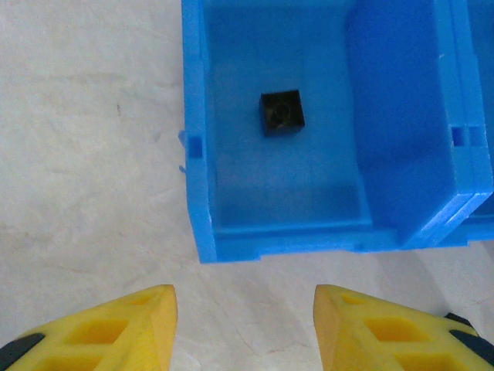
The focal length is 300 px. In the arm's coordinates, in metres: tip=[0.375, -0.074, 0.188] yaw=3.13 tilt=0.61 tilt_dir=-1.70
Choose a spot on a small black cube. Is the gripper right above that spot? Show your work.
Small black cube: at (282, 112)
Where the gripper would land: (230, 264)
Error right in the picture ≈ 0.045 m
Error up in the picture ≈ 0.119 m
Picture right, in the arm's axes = (cos(yaw), sin(yaw)) = (cos(3.13), sin(3.13)) = (-1.000, 0.012)
Picture up, in the arm's axes = (-sin(yaw), cos(yaw)) = (-0.012, -1.000)
Move = error right · picture right + error up · picture up = 0.045 · (-1.000, 0.012) + 0.119 · (-0.012, -1.000) = (-0.046, -0.118) m
Goal = tip + move = (0.375, -0.074) + (-0.046, -0.118) = (0.329, -0.192) m
Distance to move = √((-0.046)² + (-0.118)²) = 0.127 m
Lined up (within 0.02 m)? 0.127 ≥ 0.02, so no
